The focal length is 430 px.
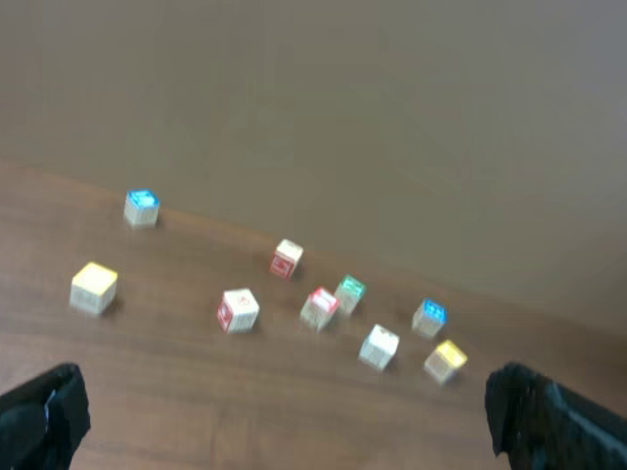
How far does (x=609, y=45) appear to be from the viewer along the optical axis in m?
0.503

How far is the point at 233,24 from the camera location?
0.454 meters

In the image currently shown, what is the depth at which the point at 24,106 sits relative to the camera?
48.3cm

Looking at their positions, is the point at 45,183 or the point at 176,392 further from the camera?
the point at 45,183

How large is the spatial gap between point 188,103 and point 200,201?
133 mm

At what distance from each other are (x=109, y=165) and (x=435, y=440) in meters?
0.496

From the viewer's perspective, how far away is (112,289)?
0.394 m

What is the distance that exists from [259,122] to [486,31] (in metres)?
0.277

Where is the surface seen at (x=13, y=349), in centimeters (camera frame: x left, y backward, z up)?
(24.2, -32.9, -9.2)

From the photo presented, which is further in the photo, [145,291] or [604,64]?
[604,64]

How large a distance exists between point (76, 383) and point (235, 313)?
1.094 ft

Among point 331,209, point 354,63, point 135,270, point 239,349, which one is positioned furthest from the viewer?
point 331,209

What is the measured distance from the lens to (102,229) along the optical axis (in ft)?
1.579

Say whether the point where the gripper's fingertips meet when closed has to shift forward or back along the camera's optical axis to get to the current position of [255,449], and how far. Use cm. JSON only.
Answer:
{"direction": "forward", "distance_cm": 24.9}

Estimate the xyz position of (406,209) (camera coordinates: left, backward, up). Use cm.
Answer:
(-13.0, -60.0, 3.5)

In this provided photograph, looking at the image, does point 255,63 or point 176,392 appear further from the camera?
point 255,63

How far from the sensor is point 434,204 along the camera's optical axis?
598mm

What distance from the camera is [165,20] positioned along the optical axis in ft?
1.463

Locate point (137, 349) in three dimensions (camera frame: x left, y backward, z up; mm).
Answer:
(159, -375, -103)

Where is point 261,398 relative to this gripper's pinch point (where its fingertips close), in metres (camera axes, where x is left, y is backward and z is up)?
(0.042, -0.290, -0.116)

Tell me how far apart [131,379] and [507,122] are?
513 mm

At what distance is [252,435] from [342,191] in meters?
0.332

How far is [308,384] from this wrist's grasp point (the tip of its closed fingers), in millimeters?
344

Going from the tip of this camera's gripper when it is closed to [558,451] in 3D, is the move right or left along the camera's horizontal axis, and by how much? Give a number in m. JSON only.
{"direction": "right", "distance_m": 0.050}

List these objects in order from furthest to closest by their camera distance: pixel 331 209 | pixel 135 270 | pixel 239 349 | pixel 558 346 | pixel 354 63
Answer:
pixel 558 346 > pixel 331 209 > pixel 354 63 > pixel 135 270 > pixel 239 349

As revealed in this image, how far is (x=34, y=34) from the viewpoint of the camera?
443 mm

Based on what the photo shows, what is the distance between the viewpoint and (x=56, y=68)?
18.26 inches
